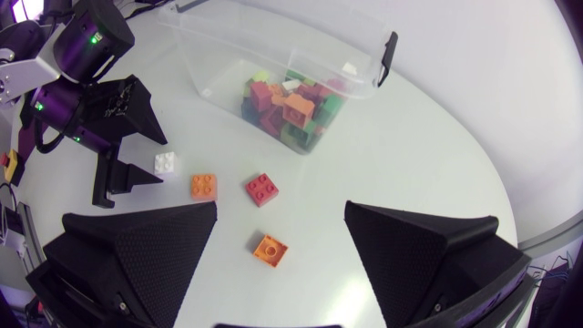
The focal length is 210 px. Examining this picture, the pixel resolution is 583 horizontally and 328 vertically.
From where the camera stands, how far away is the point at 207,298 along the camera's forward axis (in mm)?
201

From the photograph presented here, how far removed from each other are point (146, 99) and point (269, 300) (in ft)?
0.934

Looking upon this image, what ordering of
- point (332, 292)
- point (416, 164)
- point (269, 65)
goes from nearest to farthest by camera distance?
point (269, 65) → point (332, 292) → point (416, 164)

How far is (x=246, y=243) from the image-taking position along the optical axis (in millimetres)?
244

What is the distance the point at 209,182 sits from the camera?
10.10 inches

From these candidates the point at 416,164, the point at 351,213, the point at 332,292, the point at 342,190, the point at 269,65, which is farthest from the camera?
the point at 416,164

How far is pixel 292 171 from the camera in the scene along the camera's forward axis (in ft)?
0.980

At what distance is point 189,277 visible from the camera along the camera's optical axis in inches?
2.79

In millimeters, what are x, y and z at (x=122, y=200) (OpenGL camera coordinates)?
(-246, -72, -241)

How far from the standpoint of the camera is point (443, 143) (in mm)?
370

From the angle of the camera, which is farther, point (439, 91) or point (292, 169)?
point (439, 91)

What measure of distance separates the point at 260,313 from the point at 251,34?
0.308 metres

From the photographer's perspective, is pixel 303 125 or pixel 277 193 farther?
pixel 277 193

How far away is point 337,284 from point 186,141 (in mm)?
304

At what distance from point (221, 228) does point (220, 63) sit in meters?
0.209

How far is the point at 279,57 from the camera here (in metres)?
0.160

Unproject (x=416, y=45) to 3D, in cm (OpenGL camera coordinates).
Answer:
(33.3, 27.1, -38.6)

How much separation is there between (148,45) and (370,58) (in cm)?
54.5

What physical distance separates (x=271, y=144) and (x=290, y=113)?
0.272 feet

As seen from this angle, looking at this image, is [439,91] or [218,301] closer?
[218,301]

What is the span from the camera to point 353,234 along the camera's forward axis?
93 millimetres

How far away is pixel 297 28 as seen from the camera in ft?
0.985

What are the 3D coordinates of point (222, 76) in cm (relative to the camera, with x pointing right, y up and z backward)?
(-8.1, 10.2, -25.6)
